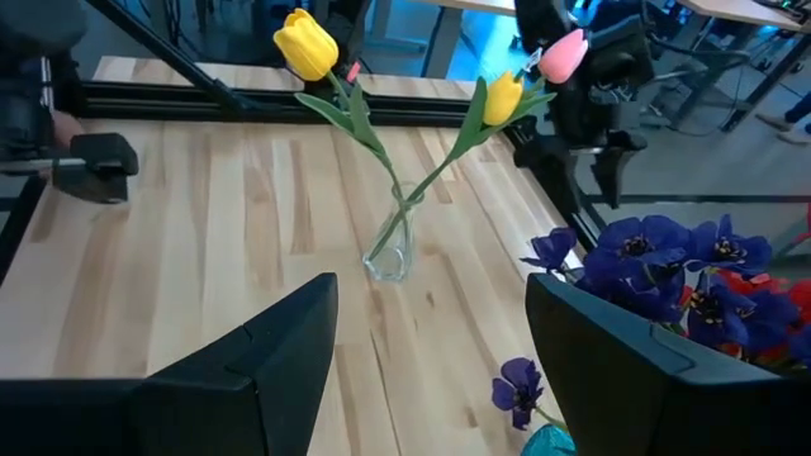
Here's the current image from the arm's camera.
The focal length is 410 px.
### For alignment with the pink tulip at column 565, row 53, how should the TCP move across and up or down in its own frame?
It's 0.136 m to the right and 0.069 m up.

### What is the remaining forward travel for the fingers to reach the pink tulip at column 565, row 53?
0.305 m more.

